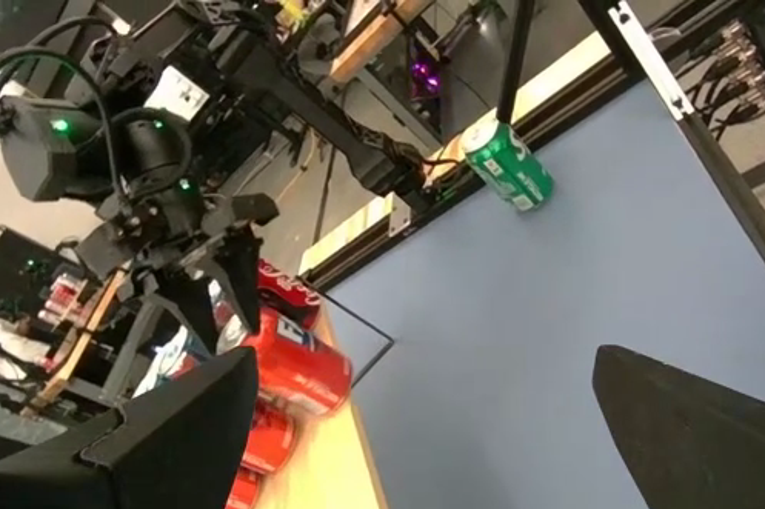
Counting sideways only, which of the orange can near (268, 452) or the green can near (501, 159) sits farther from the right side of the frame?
the orange can
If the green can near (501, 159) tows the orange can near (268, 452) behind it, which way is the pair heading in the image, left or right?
right
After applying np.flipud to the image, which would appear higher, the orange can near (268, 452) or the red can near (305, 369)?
the orange can
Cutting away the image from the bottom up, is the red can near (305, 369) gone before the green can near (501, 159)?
yes
